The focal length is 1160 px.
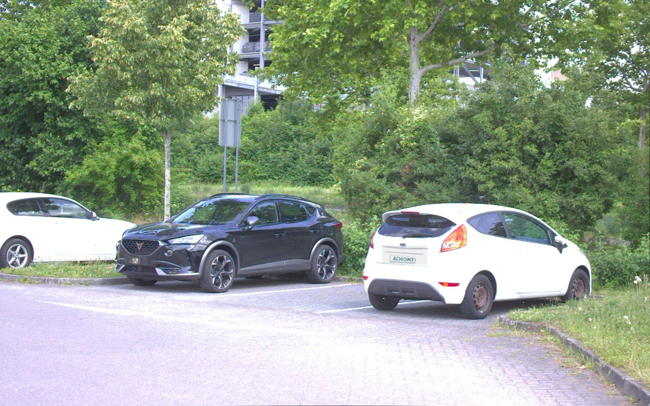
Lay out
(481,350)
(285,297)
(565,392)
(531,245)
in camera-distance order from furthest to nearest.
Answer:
(285,297), (531,245), (481,350), (565,392)

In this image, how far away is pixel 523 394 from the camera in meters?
9.06

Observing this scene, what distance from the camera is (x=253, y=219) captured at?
60.4 ft

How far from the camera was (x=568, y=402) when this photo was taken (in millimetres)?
8825

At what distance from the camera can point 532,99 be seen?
24.0 m

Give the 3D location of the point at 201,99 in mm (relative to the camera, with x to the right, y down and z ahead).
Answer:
(-2141, -1732, 20442)

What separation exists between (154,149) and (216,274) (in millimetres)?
14819

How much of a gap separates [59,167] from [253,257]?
15.4 m

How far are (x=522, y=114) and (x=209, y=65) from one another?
22.9ft

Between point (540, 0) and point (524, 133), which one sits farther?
point (540, 0)

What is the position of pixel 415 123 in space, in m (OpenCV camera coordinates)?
(2.06, -1.66, 25.87)

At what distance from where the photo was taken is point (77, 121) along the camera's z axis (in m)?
32.4

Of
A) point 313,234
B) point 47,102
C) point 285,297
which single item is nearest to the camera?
point 285,297

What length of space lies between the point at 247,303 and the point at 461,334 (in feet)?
13.3

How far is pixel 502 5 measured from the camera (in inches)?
1278

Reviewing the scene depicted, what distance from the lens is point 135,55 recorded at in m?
20.2

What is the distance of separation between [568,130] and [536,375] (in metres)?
14.6

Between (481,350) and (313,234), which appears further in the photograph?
(313,234)

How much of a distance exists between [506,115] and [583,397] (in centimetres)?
1594

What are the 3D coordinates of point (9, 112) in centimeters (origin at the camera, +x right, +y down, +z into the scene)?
(-899, -246, 3333)

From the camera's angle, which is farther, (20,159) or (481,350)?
(20,159)

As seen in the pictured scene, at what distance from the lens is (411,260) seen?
48.0 feet

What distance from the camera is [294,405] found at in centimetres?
833
